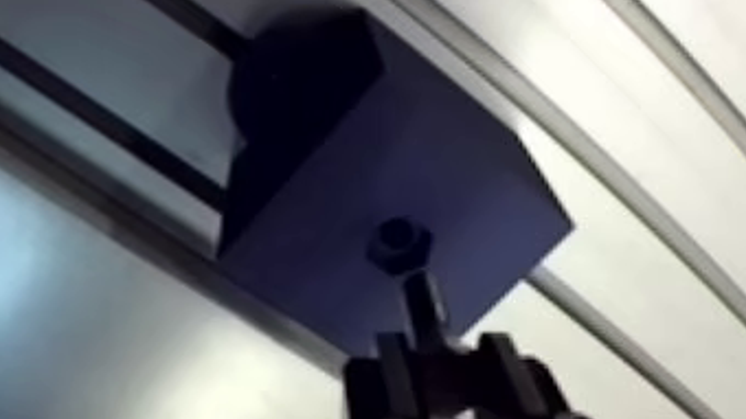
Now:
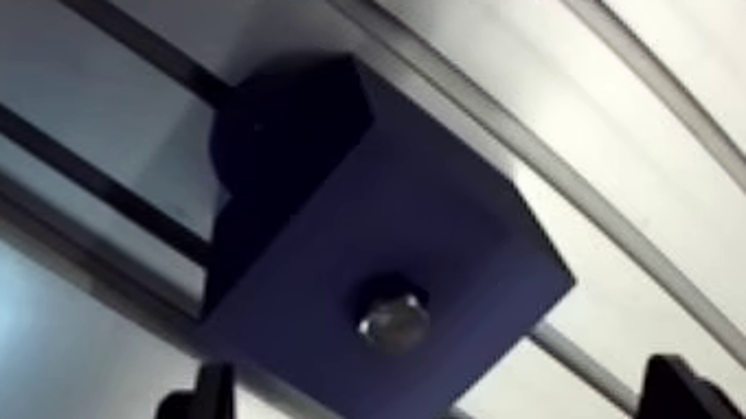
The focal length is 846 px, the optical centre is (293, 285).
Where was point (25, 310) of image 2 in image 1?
[45, 251]
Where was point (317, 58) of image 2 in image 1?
[330, 13]
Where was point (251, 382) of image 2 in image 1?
[260, 321]
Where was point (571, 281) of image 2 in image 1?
[569, 228]
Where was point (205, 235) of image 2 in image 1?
[221, 182]
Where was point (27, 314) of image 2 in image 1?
[46, 255]
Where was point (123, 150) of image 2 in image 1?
[142, 98]
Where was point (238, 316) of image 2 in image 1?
[251, 258]
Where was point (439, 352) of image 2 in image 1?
[442, 289]
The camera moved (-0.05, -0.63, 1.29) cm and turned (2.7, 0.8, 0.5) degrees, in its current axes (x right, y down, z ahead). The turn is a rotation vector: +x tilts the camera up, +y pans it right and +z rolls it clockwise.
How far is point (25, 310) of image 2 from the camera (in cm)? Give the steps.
Match in image 1: (45, 251)
Lens distortion: too large to triangulate
Depth ≈ 29.1 cm
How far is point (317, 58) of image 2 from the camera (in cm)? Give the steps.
Match in image 1: (330, 13)
Lens distortion: too large to triangulate
Depth ≈ 26.2 cm
